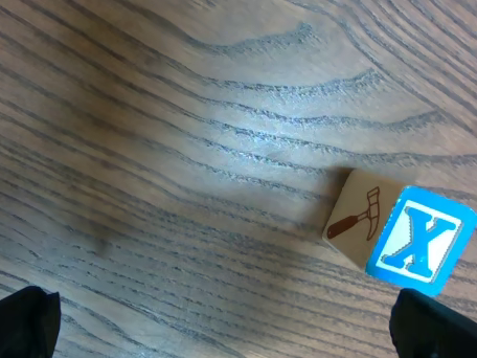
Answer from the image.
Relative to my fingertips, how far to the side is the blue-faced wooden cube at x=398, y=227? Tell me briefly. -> 5.8 cm to the right or so.
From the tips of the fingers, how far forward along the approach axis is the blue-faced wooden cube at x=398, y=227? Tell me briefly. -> 1.8 cm in the pointing direction.
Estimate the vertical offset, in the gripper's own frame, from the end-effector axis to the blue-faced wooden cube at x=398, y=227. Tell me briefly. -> 1.5 cm up in the wrist view.
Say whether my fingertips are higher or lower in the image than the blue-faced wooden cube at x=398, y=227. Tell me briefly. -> The fingertips are lower in the image.
